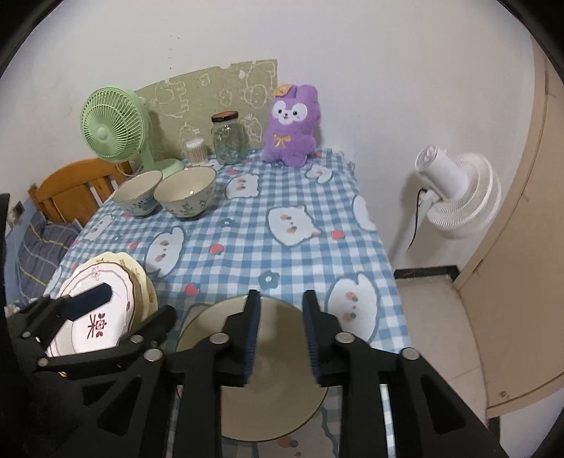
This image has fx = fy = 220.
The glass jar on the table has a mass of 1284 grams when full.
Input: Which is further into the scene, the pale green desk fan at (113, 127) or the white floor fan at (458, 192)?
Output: The white floor fan
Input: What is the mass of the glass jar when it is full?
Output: The glass jar has a mass of 1284 grams when full.
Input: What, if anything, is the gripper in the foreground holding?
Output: The gripper does not appear to be holding anything.
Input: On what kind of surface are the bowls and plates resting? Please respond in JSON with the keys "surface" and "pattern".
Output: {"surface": "table covered with a tablecloth", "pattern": "checked with cartoon figures"}
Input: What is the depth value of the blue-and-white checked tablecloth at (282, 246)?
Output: About 33.1 centimetres
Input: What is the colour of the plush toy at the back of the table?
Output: Purple
